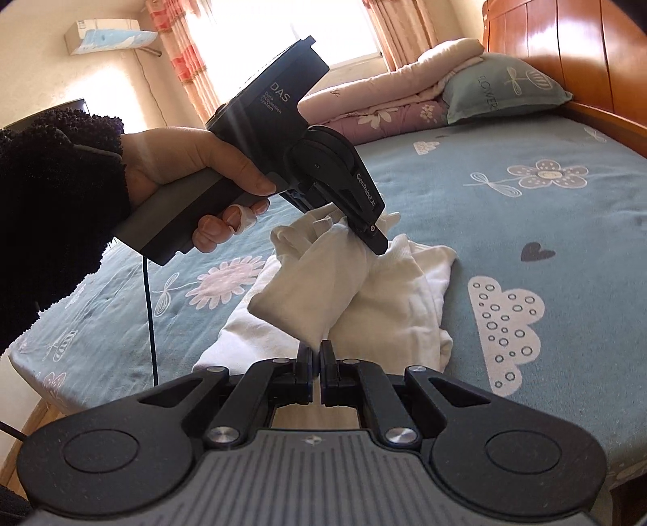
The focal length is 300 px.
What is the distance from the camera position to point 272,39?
212.3 centimetres

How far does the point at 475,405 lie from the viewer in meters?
0.066

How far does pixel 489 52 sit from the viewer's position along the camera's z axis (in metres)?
0.705

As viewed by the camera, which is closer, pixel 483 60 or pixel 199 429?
pixel 199 429

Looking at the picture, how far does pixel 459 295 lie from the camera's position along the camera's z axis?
26.4cm

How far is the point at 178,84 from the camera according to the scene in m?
2.351

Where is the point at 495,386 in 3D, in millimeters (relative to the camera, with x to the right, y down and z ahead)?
(133, 79, 179)

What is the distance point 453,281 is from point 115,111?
2.735m

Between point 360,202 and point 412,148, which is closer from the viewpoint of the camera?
point 360,202

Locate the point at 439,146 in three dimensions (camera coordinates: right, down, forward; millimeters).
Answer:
(318, -328, 657)

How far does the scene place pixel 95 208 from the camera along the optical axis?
5.23 inches

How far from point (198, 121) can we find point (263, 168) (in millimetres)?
3024

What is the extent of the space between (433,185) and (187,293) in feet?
1.534

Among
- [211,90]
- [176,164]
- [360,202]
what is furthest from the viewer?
[211,90]

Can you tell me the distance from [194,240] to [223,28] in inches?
125.28

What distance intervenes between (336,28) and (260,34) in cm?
71.5

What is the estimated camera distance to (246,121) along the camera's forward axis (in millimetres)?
161

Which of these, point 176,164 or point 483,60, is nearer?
point 176,164

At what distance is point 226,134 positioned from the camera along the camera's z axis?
0.541 feet

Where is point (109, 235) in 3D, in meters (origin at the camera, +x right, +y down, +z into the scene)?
(-0.127, -0.026, 0.156)

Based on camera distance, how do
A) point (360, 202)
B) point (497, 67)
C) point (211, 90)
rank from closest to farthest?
point (360, 202)
point (497, 67)
point (211, 90)

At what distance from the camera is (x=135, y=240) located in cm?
16.2

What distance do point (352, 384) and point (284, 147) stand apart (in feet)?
0.497
